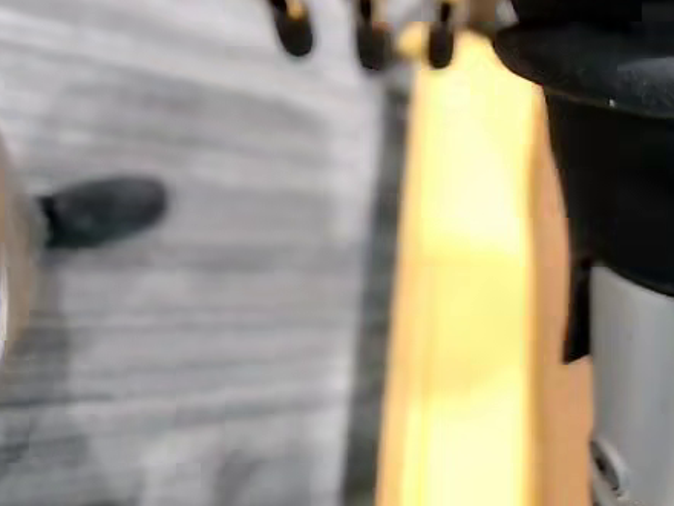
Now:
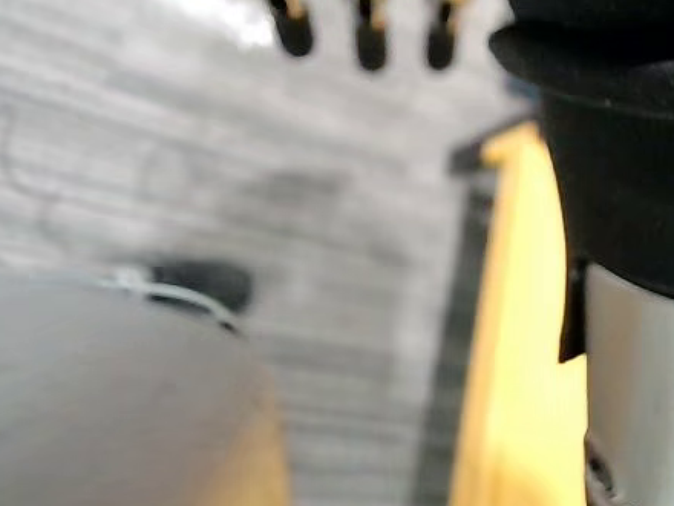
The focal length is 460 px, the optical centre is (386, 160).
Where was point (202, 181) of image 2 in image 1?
[86, 96]
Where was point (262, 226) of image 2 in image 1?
[164, 140]
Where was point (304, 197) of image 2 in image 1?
[206, 107]
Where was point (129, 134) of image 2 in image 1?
out of view
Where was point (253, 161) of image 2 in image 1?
[143, 72]
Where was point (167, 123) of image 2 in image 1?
[32, 33]
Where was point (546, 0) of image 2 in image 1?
on the gripper
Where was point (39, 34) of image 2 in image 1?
out of view
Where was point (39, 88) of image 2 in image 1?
out of view
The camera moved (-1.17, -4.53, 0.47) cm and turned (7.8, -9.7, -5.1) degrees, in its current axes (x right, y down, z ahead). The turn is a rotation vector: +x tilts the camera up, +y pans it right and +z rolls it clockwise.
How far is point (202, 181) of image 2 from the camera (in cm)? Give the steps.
Same point in image 1: (86, 96)
Lens distortion: small
With the camera's turn undone = (86, 96) rotated by (-7.8, 9.7, 5.1) degrees = (193, 141)
Shift in y = 141 − 181 = -40 px
Pixels from centre = 141 − 160 = -19 px
Depth = (focal length × move down − pixels from centre × move ahead) / shift = (460 × (-4.53) − (-19) × 0.47) / (-40) = (-2083.8 − (-8.93)) / (-40) = -2074.87 / (-40) = 51.9 cm
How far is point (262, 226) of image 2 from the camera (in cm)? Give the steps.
Same point in image 1: (164, 140)
Lens distortion: small
With the camera's turn undone = (164, 140) rotated by (-7.8, 9.7, 5.1) degrees = (253, 187)
Shift in y = 187 − 226 = -39 px
Pixels from centre = 187 − 160 = 27 px
Depth = (focal length × move down − pixels from centre × move ahead) / shift = (460 × (-4.53) − 27 × 0.47) / (-39) = (-2083.8 − 12.69) / (-39) = -2096.49 / (-39) = 53.8 cm
